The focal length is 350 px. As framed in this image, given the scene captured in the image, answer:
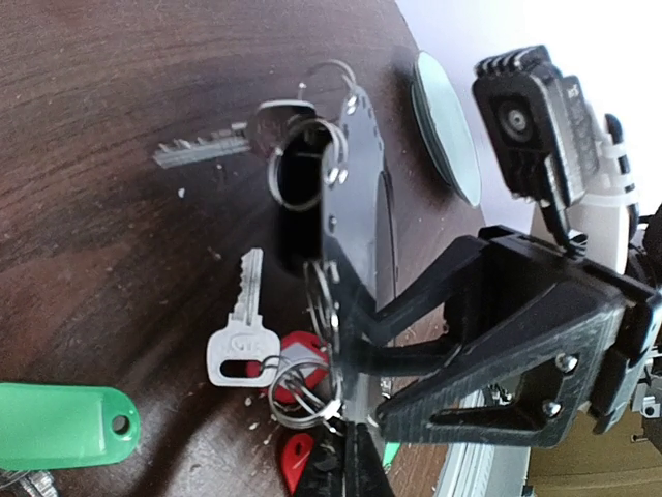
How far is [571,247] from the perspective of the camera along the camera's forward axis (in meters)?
0.118

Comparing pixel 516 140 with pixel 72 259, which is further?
pixel 516 140

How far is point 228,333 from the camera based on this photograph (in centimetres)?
11.5

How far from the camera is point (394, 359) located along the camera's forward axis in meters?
0.133

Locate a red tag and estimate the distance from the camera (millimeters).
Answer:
[303, 356], 133 millimeters

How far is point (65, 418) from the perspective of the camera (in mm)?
63

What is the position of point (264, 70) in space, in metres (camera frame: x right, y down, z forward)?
(-0.038, -0.094, 0.154)

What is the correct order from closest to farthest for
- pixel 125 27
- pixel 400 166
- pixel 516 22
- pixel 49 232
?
pixel 49 232
pixel 125 27
pixel 400 166
pixel 516 22

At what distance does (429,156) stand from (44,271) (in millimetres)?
334

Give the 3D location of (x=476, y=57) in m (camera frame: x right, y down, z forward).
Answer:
(0.207, -0.307, 0.444)

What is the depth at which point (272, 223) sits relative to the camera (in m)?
0.143

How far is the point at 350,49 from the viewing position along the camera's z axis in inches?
9.37

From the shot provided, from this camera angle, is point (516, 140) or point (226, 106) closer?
point (516, 140)

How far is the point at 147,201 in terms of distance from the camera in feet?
0.322

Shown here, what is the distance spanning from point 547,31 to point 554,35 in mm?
12

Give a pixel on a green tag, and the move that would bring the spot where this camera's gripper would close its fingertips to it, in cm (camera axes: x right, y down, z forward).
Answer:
(56,426), offset (-7.2, -1.1, -3.4)

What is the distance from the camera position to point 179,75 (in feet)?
0.369

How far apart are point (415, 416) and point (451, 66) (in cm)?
53.2

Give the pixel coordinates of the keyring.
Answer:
[357,197]

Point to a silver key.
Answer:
(240,347)

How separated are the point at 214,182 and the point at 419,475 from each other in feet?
0.754
